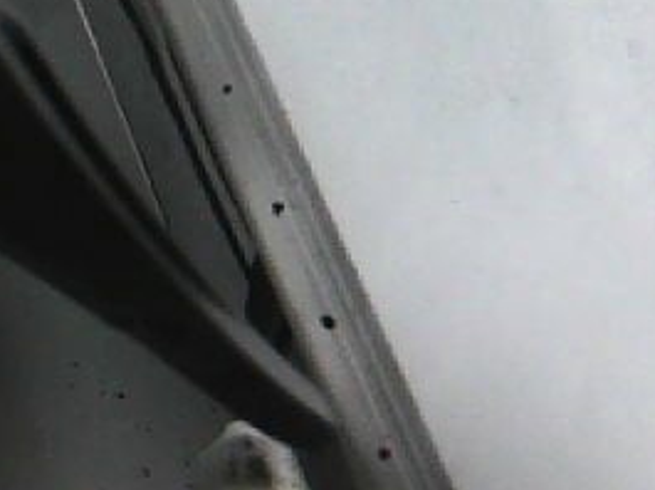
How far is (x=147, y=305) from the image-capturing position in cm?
15.0

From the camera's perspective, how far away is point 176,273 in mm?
149

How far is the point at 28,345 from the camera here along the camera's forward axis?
3.826 feet

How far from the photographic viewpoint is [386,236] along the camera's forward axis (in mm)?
269

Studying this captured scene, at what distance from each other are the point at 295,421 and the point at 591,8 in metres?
0.122

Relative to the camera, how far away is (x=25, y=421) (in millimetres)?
1143

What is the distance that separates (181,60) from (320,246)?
62mm

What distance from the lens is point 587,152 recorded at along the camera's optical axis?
0.245 meters

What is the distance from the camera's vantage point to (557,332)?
0.245m

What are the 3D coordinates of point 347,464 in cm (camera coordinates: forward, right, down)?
(26.4, 0.4, 4.8)

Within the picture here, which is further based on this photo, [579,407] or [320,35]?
[320,35]

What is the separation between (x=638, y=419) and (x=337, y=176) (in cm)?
8.8

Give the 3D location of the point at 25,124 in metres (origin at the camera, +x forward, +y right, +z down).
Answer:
(0.137, -0.034, -0.014)

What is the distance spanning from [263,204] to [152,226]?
135 mm

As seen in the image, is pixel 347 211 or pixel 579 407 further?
pixel 347 211

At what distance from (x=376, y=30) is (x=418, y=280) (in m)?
0.057

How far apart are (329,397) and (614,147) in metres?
0.080

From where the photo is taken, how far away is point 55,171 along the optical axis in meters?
0.140

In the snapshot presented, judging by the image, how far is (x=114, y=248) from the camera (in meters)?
0.146

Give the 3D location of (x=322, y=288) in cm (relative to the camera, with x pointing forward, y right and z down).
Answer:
(27.5, -0.1, 1.0)
